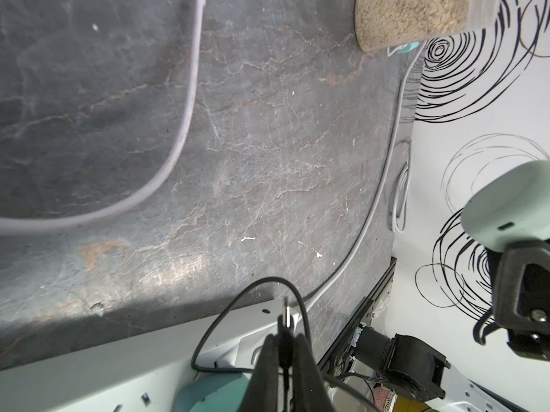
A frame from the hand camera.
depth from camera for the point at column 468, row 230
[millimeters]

about 149 millimeters

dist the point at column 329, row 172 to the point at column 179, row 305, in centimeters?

about 20.1 centimeters

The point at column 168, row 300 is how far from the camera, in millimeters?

about 148 millimeters

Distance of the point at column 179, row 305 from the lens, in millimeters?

about 155 millimeters

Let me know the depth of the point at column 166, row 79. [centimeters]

about 12.4 centimeters

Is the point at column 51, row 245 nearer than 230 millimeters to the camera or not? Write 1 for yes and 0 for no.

1

